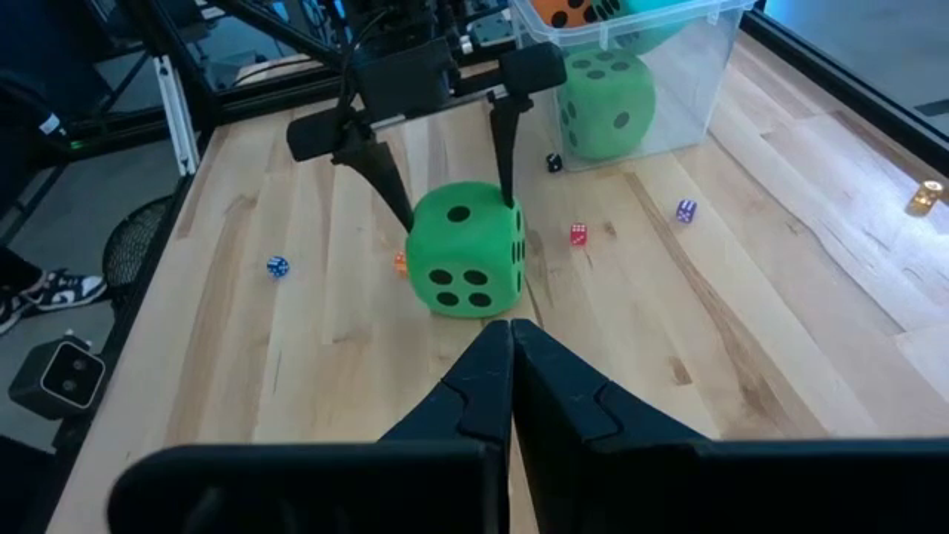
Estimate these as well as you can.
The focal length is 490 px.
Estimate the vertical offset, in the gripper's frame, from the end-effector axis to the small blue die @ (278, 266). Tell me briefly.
The gripper should go 107 mm down.
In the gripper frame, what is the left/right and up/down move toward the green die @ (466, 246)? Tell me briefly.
It's 15 mm to the left and 50 mm down.
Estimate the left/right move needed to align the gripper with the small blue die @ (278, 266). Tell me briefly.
194 mm to the left, roughly.
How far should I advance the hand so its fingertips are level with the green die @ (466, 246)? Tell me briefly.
I'd say 217 mm.
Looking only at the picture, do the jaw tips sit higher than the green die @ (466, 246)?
No.
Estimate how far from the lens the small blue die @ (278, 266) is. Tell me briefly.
Roughly 455 mm from the viewpoint.
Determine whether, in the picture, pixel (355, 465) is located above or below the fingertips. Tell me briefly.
In the picture, pixel (355, 465) is below the fingertips.
